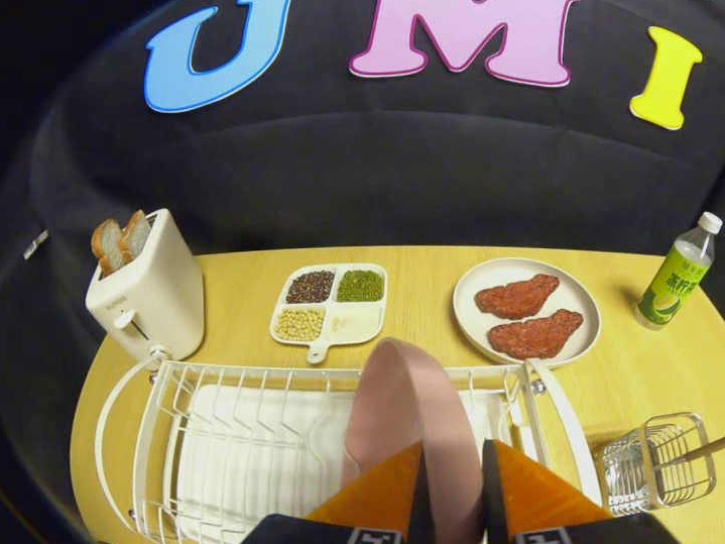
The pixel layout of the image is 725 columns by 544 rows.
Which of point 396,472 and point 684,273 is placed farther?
point 684,273

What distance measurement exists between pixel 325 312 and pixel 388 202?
250 mm

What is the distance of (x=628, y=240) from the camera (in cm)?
57.3

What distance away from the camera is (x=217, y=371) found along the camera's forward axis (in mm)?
304

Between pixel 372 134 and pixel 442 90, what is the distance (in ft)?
0.432

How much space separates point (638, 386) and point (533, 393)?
189 millimetres

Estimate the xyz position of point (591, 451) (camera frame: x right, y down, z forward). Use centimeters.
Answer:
(21.4, 20.4, 22.0)

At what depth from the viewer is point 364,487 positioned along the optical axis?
9.1 cm

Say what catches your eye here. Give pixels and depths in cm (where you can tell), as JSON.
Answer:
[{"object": "pink plate", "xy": [408, 412]}, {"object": "white wire dish rack", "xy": [217, 441]}, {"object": "green-labelled bottle", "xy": [678, 275], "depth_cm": 27.0}, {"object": "cream toaster", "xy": [146, 290]}, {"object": "small wire basket", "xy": [655, 461]}, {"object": "wooden table", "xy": [701, 370], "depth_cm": 24.9}]

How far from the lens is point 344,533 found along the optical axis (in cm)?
6.0

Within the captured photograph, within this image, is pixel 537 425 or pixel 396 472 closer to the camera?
pixel 396 472

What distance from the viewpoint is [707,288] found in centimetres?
52.5

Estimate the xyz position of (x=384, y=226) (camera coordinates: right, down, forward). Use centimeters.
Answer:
(3.7, -9.3, 58.9)

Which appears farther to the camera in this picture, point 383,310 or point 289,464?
point 383,310

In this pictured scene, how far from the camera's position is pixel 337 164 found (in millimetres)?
517

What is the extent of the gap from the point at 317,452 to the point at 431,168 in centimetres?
48.3

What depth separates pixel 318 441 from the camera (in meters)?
0.286

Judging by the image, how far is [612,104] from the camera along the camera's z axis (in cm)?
38.6
